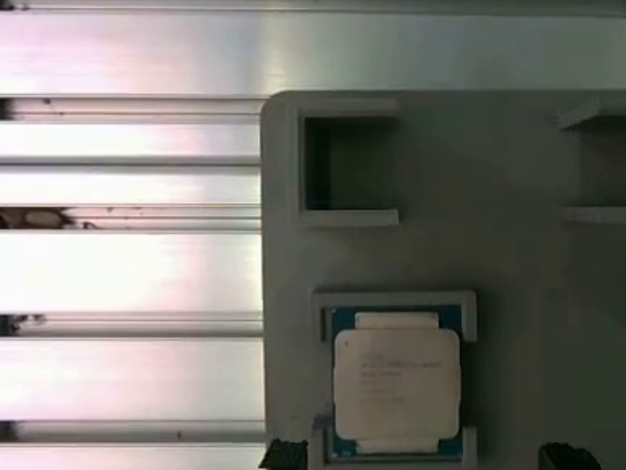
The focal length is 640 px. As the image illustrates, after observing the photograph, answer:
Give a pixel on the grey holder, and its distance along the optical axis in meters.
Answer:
(518, 291), 0.225 meters

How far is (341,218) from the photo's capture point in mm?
192

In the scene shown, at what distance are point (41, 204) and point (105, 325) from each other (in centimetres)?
5.0

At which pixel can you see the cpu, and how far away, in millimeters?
(396, 381), 216 millimeters

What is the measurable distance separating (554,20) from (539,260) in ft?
0.291

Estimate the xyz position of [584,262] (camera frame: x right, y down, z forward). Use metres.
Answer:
(0.099, 0.010, 0.223)

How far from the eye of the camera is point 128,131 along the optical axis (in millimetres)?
241

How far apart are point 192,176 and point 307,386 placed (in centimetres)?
8.7

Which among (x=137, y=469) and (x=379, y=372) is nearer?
(x=379, y=372)

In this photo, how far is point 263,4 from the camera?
234 millimetres

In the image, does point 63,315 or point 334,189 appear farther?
point 63,315

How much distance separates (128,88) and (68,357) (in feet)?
0.335

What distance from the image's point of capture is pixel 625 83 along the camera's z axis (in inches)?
8.77

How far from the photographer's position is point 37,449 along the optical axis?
0.830ft

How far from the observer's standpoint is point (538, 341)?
226mm

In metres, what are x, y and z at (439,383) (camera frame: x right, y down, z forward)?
(0.043, 0.051, 0.215)

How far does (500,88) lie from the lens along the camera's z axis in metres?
0.227

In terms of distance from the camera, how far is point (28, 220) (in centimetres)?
25.0
